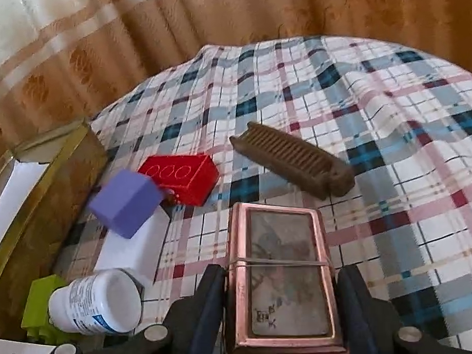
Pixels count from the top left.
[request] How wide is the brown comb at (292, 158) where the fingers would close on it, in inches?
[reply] 1.1 inches.
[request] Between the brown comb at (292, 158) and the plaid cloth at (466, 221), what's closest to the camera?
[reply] The plaid cloth.
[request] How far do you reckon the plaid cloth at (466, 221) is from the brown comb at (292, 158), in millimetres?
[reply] 109 millimetres.
